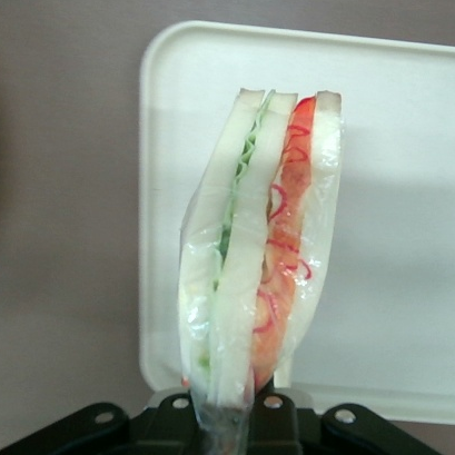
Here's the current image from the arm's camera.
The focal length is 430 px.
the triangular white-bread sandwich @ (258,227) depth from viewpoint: 14.1cm.
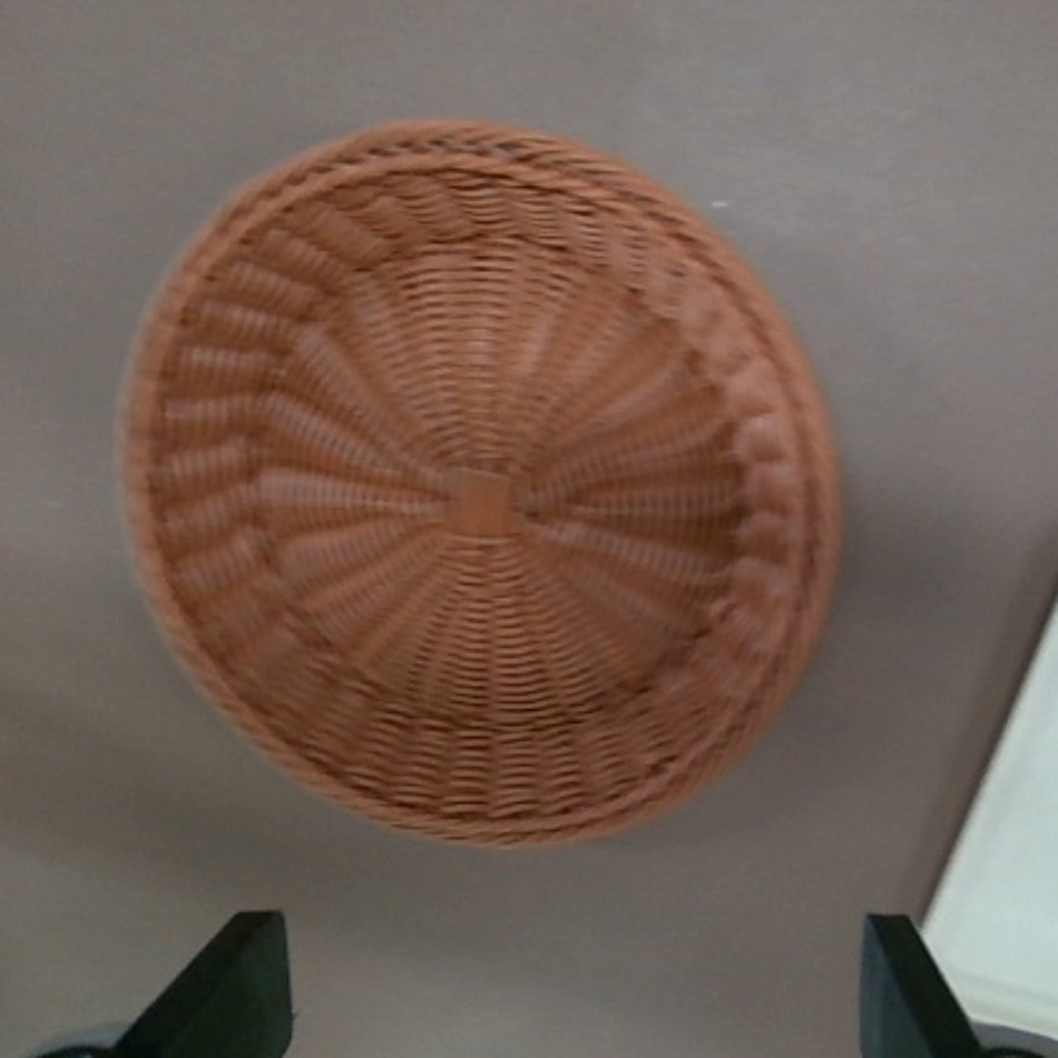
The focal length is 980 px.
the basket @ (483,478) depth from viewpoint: 42.6cm.
